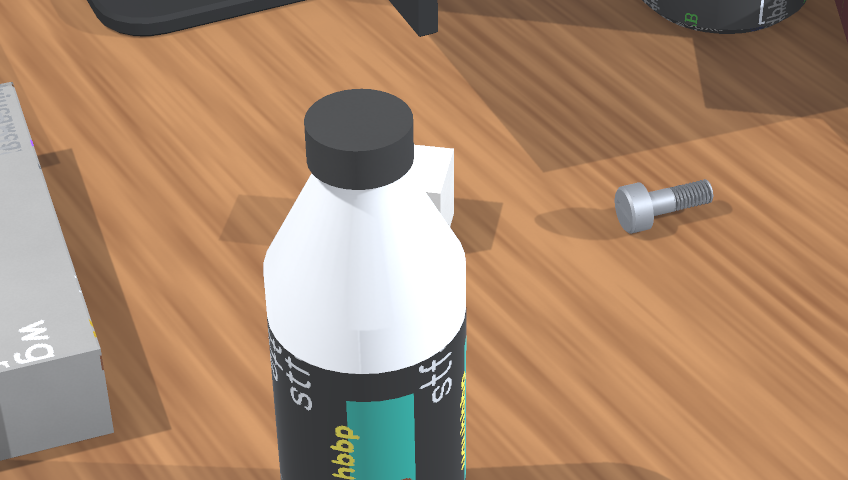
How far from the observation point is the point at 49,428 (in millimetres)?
649

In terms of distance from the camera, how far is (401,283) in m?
0.525

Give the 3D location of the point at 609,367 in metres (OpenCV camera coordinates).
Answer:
(0.067, 0.046, 0.684)

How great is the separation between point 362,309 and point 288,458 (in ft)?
0.245

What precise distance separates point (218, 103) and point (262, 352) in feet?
0.542

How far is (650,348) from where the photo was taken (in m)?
0.692

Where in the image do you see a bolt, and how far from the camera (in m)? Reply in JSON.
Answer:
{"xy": [657, 202], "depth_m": 0.740}

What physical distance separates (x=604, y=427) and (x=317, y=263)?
17.4 centimetres

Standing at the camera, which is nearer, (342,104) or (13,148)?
(342,104)

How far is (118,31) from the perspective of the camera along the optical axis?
33.98 inches

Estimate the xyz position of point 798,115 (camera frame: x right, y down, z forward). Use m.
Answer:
(0.160, -0.053, 0.808)

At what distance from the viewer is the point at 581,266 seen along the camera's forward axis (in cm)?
73.0

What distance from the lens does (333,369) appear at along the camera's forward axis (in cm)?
53.7

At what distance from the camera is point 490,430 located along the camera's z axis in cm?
66.0

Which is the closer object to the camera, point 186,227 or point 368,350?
point 368,350

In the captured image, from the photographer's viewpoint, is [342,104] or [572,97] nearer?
[342,104]

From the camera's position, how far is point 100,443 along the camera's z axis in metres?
0.657

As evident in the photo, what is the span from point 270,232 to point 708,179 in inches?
7.11
